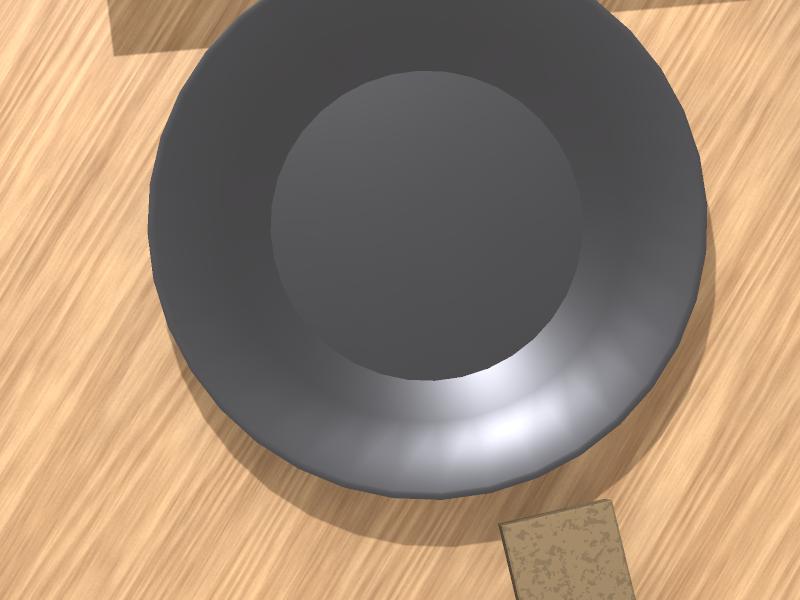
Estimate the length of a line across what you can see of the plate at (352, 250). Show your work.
True span ≈ 21.9 cm
Edges: (150, 250), (705, 250)
Apparent span = 705 - 150 = 555 px
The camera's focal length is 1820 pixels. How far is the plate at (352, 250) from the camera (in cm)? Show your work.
Depth = focal length · true span / apparent span = 1820 · 21.9 / 555 = 71.8 cm
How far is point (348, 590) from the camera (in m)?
0.727
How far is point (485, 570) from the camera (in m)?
0.728
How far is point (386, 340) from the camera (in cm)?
73.2
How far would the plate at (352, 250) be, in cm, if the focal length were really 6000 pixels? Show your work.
Depth = focal length · true span / apparent span = 6000 · 21.9 / 555 = 236.8 cm
